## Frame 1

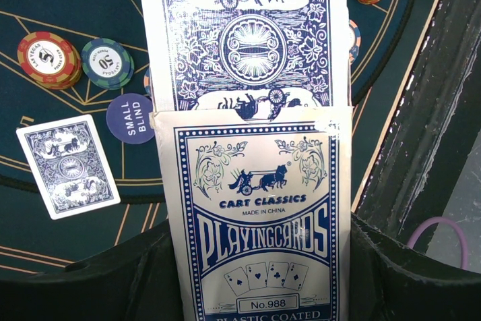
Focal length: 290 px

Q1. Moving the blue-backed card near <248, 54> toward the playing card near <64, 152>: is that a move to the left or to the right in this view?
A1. left

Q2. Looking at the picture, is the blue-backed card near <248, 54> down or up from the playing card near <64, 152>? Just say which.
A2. up

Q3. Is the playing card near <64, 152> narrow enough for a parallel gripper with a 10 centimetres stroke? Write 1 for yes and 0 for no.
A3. 1

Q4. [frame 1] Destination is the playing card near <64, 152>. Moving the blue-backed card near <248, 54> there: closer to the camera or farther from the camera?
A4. farther

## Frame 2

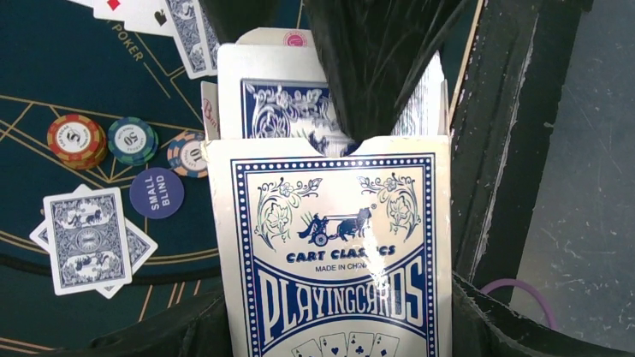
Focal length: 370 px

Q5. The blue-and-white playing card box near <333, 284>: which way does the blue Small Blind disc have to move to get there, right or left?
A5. right

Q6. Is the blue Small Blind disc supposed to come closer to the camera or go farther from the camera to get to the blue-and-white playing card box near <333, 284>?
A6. closer

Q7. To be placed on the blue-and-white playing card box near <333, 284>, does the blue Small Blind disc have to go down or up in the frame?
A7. down

